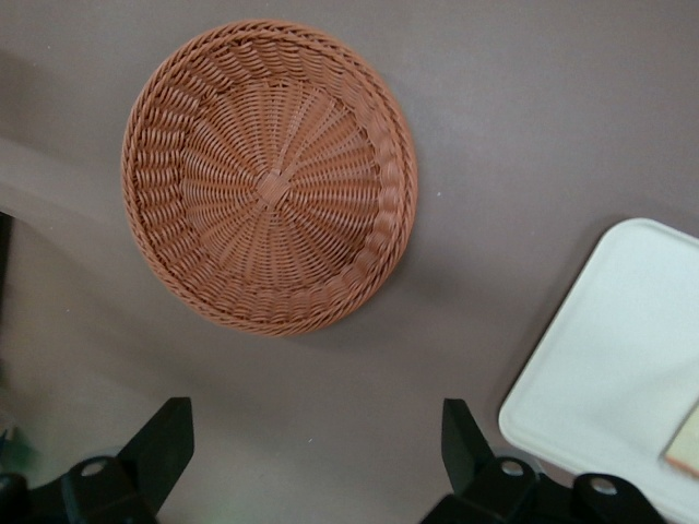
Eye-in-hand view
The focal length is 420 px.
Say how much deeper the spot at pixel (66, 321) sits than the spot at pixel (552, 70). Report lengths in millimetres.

About 159 millimetres.

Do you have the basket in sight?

Yes.

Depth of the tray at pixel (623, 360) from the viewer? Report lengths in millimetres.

About 424 millimetres.

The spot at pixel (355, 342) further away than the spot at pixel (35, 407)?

No.

